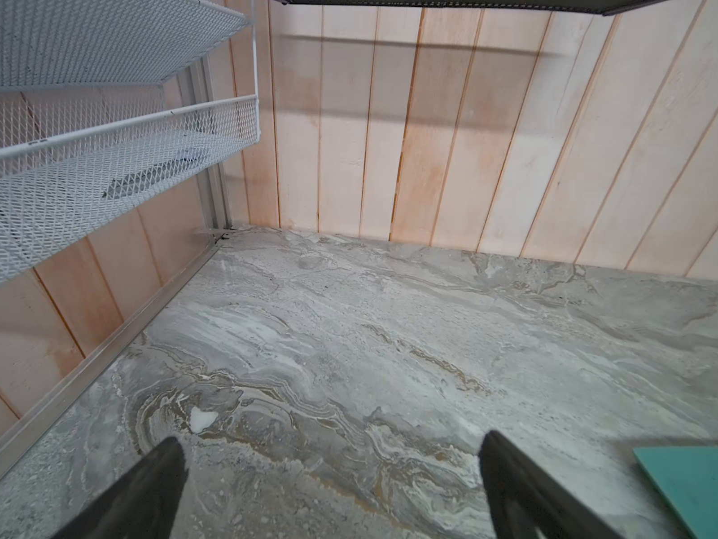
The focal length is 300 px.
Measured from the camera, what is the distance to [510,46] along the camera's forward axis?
1.231 ft

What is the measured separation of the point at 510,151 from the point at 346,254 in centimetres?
25.3

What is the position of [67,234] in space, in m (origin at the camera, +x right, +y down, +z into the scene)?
(-0.186, -0.021, 0.176)

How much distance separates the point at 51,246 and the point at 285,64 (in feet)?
1.135

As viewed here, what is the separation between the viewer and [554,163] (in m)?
0.428

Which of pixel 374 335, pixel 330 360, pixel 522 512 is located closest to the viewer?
pixel 522 512

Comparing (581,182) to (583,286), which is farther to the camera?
(581,182)

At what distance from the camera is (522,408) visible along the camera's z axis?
25.0 centimetres

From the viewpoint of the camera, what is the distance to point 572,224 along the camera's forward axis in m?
0.462

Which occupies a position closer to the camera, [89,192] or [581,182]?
[89,192]

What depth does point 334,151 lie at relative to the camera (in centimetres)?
44.5

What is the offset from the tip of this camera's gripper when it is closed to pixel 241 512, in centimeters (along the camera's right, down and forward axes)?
(-6.1, 8.3, 7.9)

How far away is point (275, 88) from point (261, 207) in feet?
0.547

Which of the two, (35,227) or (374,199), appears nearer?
(35,227)

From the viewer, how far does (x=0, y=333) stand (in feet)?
0.704

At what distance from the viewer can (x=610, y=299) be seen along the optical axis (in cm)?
38.5

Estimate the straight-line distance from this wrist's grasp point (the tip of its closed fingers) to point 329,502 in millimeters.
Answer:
121

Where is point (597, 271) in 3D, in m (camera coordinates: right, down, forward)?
(0.317, 0.003, 0.437)

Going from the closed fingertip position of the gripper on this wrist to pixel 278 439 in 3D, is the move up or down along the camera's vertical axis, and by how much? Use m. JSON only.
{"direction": "down", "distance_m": 0.060}

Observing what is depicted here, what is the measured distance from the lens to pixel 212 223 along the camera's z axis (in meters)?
0.466

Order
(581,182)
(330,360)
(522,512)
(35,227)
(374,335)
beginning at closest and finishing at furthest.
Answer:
(522,512), (35,227), (330,360), (374,335), (581,182)

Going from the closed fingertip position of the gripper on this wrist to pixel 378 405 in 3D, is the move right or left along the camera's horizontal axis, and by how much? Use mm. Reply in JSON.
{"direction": "right", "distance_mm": 24}

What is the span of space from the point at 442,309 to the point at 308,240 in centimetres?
20.7

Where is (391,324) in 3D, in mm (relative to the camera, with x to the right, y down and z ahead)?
(32, 54, 315)

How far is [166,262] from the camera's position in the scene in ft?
1.280

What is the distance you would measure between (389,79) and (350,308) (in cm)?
28.2

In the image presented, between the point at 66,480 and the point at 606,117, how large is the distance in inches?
24.11
